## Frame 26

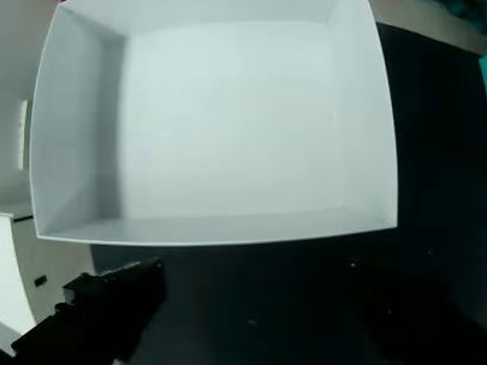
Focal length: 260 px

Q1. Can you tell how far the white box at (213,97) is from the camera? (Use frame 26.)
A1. about 339 mm

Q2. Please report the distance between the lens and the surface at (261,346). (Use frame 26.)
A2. about 354 mm

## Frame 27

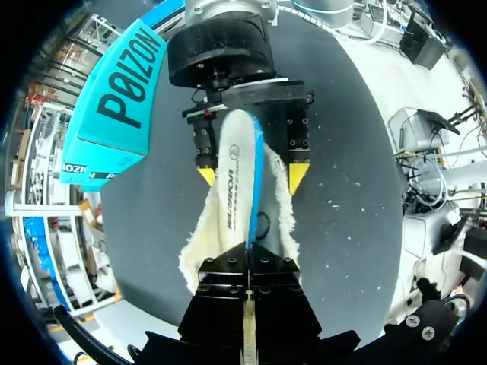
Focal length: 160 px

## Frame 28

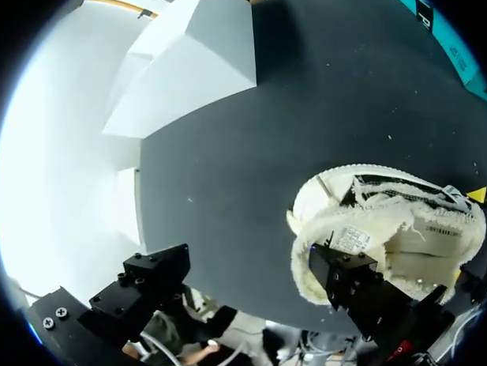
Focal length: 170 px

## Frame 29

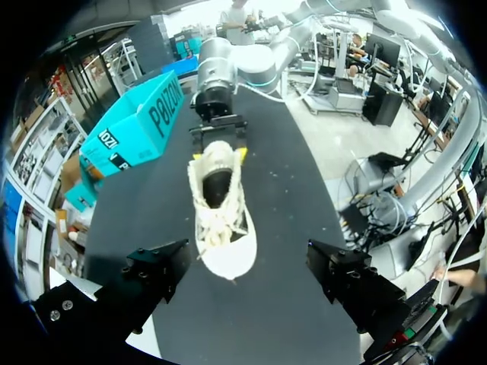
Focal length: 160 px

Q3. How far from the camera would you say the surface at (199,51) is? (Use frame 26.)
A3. about 336 mm

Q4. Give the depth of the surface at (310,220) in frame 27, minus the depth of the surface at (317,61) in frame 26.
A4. -157 mm

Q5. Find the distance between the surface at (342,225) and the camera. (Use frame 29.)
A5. about 853 mm

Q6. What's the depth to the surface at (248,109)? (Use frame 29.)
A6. about 488 mm

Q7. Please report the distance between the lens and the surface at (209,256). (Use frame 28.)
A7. about 274 mm

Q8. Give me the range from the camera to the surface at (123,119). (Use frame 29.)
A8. about 503 mm

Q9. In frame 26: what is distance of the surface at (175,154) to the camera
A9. about 345 mm

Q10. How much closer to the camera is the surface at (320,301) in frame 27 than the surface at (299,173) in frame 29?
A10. 169 mm

